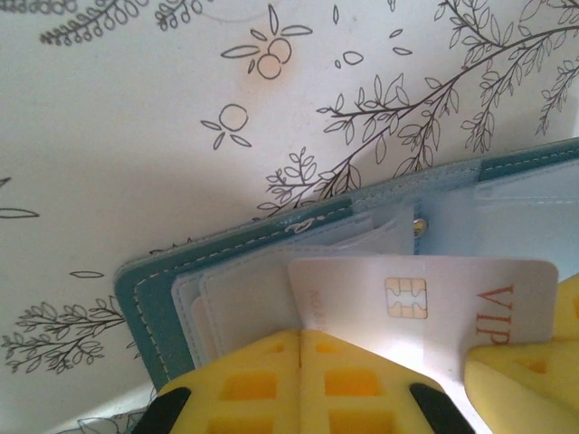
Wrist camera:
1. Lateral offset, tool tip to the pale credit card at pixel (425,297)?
Right by 0.028 m
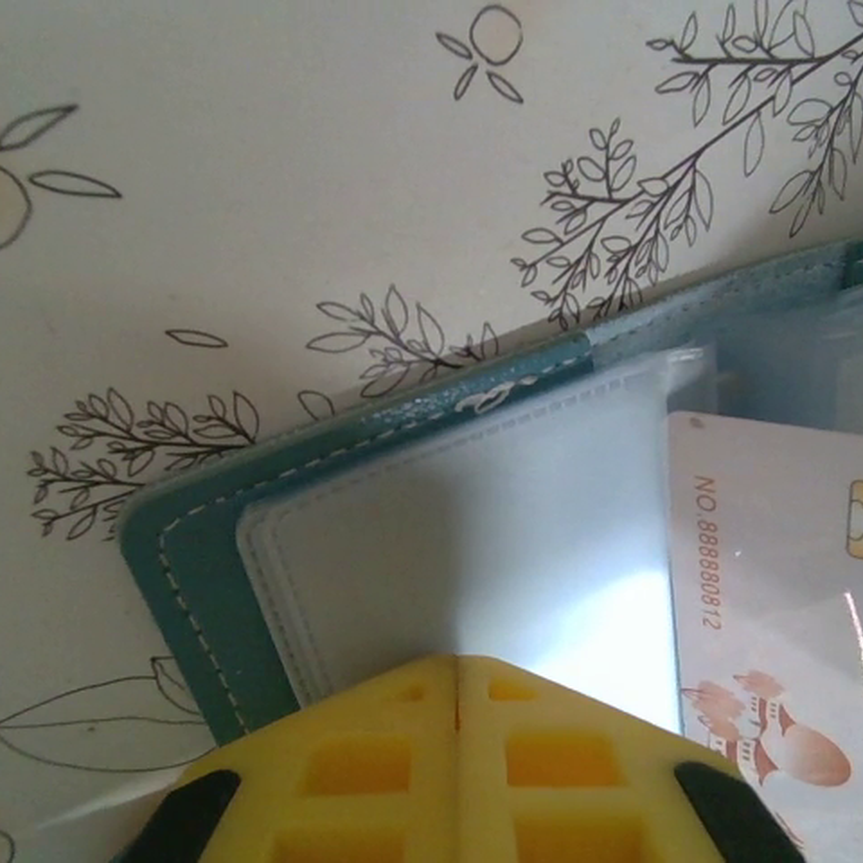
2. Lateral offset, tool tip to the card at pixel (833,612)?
Right by 0.046 m
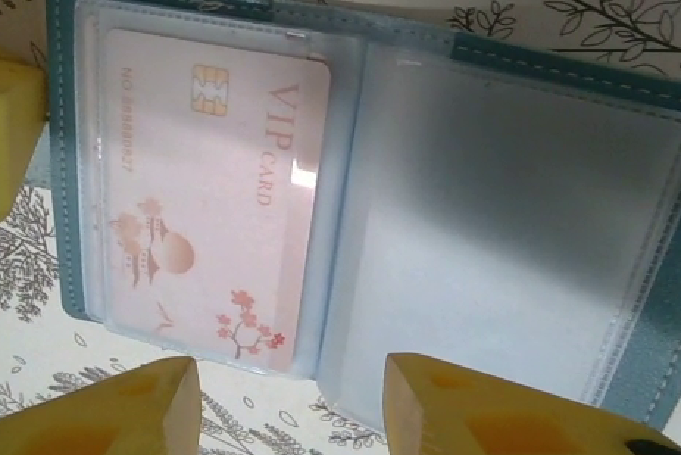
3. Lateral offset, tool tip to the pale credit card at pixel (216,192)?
Left by 0.017 m
